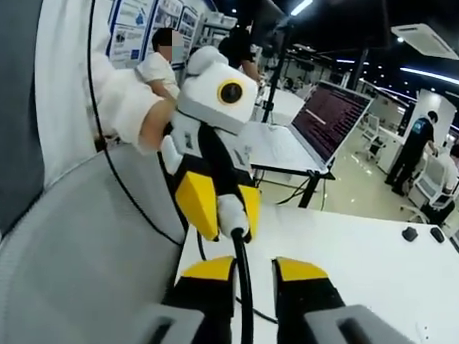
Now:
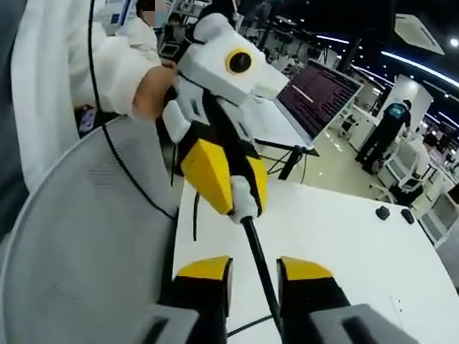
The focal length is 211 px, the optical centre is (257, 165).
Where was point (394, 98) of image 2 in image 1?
[418, 114]
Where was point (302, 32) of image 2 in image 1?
[321, 58]
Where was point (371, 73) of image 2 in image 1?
[394, 92]
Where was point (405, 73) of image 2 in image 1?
[426, 87]
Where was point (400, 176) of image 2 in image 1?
[430, 194]
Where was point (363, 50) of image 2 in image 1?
[383, 69]
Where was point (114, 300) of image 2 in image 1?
[105, 311]
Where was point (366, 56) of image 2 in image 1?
[387, 75]
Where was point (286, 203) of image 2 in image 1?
[301, 229]
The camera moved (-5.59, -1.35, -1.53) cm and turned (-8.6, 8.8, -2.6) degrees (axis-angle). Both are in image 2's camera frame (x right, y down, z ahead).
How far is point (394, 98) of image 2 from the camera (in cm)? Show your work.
Same point in image 1: (418, 114)
Lens distortion: too large to triangulate
Depth ≈ 478.5 cm
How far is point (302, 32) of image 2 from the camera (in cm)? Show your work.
Same point in image 1: (321, 58)
Lens distortion: too large to triangulate
Depth ≈ 451.2 cm
